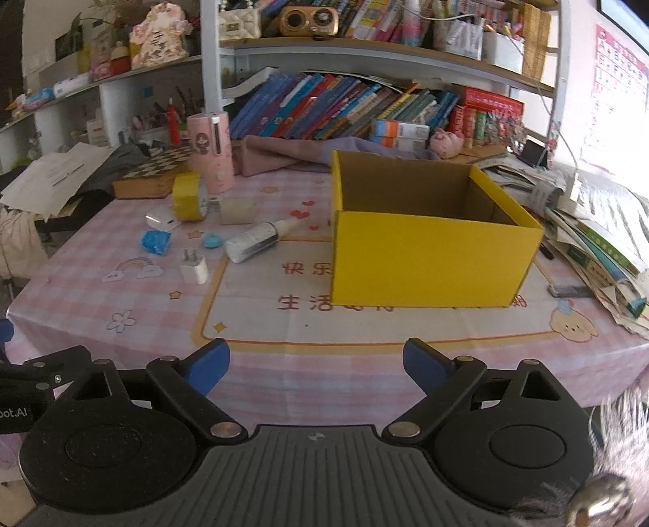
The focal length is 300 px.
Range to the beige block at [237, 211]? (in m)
Approx. 0.473 meters
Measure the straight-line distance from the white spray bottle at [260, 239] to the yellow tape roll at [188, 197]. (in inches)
Approx. 6.0 inches
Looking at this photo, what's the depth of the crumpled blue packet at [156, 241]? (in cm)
Approx. 41.0 centimeters
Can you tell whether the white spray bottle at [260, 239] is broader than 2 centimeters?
Yes
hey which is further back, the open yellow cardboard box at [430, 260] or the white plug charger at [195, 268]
The white plug charger
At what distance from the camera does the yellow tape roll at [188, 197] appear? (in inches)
Approx. 17.4 inches
